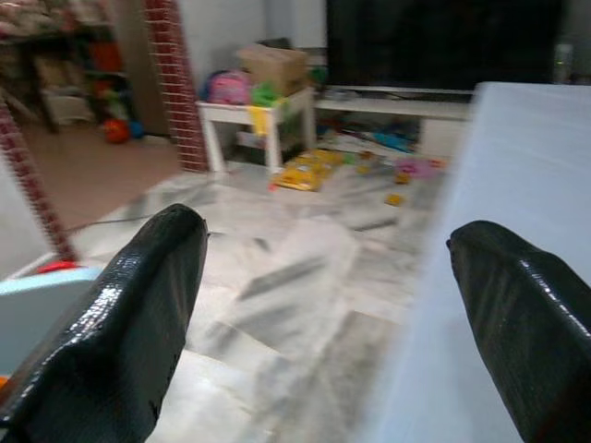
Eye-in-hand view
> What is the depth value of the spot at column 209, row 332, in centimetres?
113.6 cm
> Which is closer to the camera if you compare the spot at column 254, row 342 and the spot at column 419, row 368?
the spot at column 419, row 368
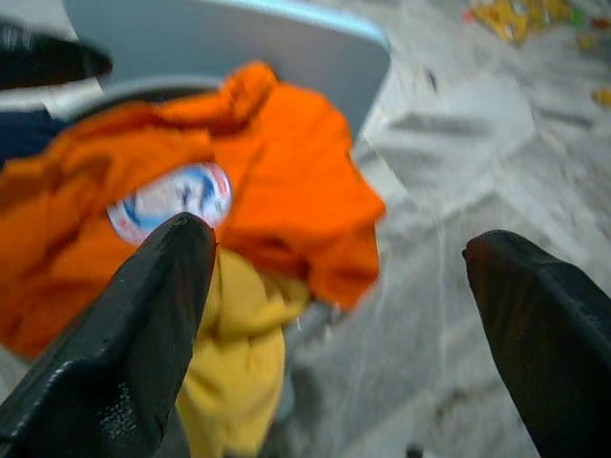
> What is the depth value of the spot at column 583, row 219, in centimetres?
112.7 cm
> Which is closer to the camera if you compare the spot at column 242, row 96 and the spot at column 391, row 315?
the spot at column 242, row 96
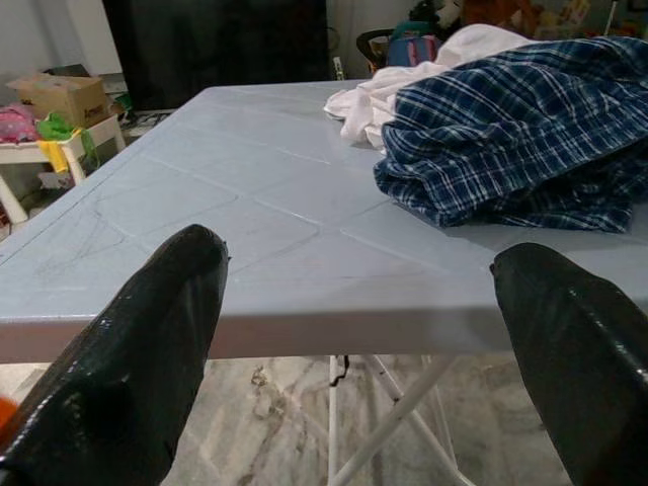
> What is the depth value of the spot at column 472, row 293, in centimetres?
26.1 cm
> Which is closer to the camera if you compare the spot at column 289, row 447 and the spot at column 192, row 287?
the spot at column 192, row 287
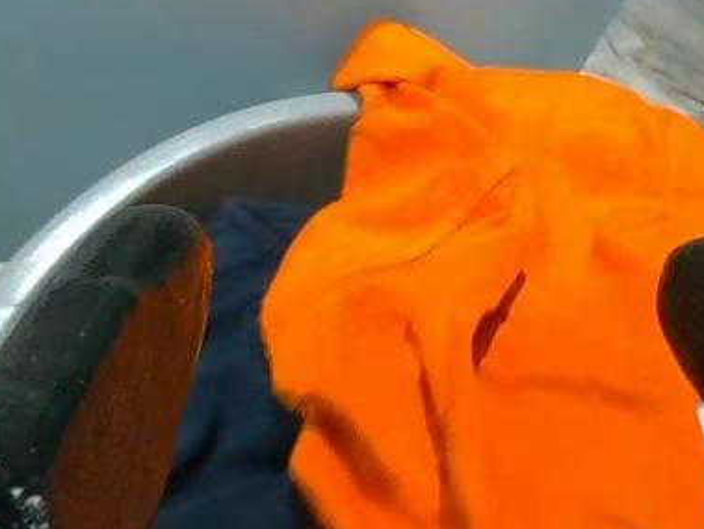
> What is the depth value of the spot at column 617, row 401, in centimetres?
18.0 cm
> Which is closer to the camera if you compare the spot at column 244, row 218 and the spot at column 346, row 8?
the spot at column 244, row 218
